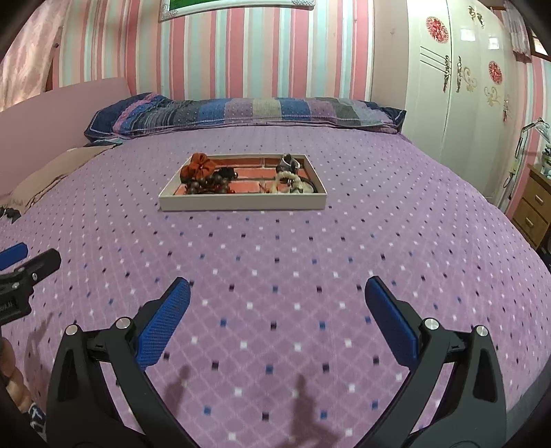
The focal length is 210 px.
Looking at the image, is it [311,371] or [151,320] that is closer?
[151,320]

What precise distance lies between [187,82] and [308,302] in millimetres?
1985

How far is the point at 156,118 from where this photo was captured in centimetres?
110.0

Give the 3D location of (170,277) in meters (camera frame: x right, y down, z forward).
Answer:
(-0.140, 0.078, 0.255)

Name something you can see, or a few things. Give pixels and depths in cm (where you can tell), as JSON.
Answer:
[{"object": "white wardrobe", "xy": [458, 93]}, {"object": "shallow white tray", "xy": [241, 202], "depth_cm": 39.3}, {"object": "dark wooden bead bracelet", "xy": [207, 184]}, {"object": "cream scrunchie", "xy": [288, 181], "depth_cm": 44.9}, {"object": "orange scrunchie", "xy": [197, 166], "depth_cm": 47.2}]

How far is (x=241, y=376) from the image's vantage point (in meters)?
0.16

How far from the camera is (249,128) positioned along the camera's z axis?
3.443 feet

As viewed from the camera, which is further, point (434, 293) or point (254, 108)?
point (254, 108)

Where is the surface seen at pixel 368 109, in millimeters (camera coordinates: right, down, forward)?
(669, -791, 1278)

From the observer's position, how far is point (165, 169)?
588 mm

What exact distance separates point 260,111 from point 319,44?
979mm

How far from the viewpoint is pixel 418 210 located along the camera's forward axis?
409mm

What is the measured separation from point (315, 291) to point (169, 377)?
0.639 ft

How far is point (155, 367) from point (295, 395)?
142 millimetres

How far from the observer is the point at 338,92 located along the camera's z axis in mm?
1558

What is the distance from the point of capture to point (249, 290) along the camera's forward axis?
24.6 centimetres

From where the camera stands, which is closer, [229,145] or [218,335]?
[218,335]

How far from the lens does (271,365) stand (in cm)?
16.9
